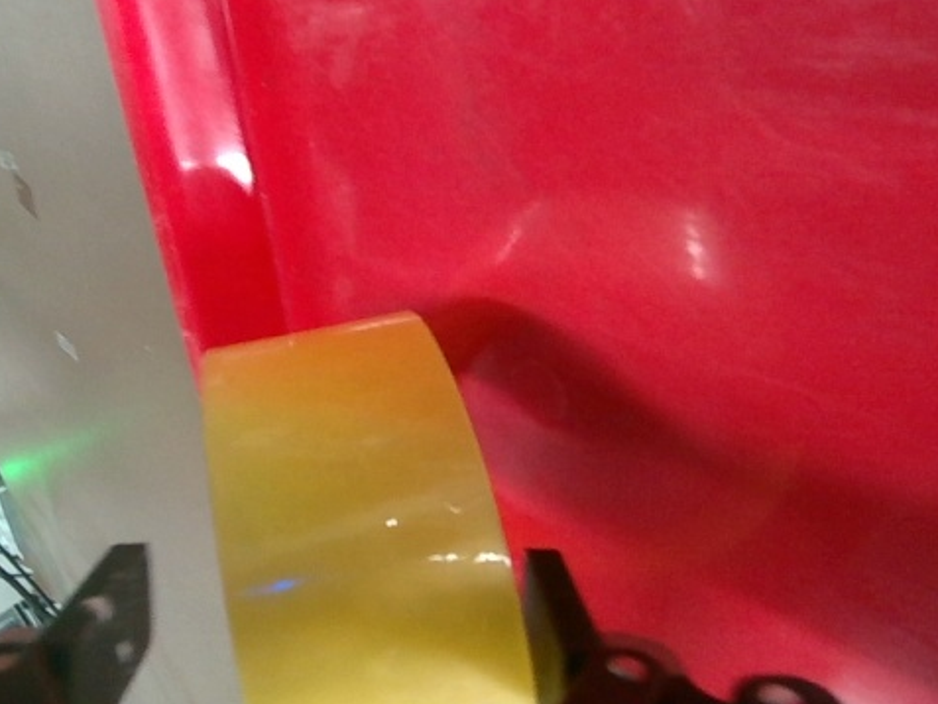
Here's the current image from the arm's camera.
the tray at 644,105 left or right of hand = right
